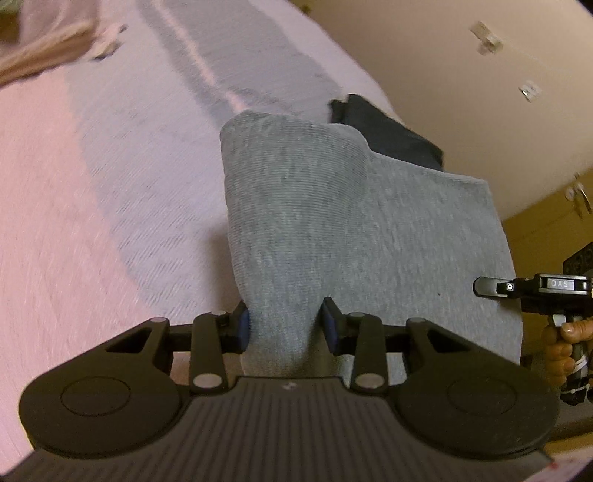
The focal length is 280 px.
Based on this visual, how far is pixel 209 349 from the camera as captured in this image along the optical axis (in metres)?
0.080

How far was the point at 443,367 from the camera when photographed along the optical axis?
0.063 meters

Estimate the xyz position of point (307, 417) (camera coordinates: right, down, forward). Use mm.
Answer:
(2, 39, 55)

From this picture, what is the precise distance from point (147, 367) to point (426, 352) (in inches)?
3.24

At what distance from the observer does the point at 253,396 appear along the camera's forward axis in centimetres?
6.1

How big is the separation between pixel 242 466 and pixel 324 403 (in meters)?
0.026

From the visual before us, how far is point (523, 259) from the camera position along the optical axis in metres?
1.073

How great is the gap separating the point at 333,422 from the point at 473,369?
41 millimetres

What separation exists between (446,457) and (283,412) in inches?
1.52

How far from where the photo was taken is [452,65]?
3.502ft

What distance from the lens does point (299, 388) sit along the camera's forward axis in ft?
0.213

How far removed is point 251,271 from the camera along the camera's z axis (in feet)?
0.458

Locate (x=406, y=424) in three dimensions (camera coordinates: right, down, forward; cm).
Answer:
(2.5, 4.0, 4.9)

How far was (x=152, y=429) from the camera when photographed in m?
0.045

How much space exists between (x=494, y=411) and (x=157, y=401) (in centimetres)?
8.2

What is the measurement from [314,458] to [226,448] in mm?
18

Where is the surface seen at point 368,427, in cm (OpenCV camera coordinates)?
(1.6, 4.0, 5.1)

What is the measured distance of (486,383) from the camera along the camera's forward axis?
2.07 inches
